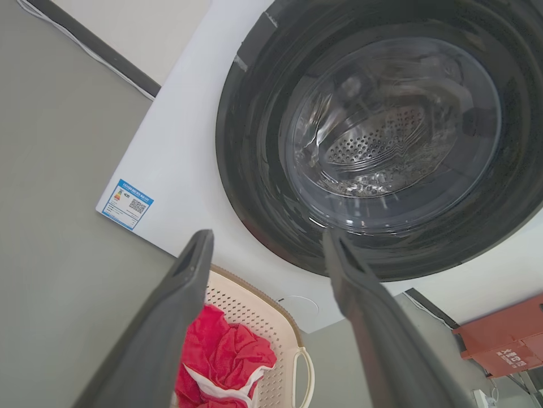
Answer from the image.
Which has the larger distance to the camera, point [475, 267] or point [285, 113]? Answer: point [475, 267]
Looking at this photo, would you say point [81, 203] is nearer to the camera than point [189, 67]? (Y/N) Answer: N
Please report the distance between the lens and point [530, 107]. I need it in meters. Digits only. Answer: 0.367
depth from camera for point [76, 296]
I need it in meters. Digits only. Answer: 0.478
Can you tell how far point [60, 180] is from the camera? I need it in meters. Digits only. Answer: 0.601
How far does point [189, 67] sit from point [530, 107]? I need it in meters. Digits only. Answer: 0.469
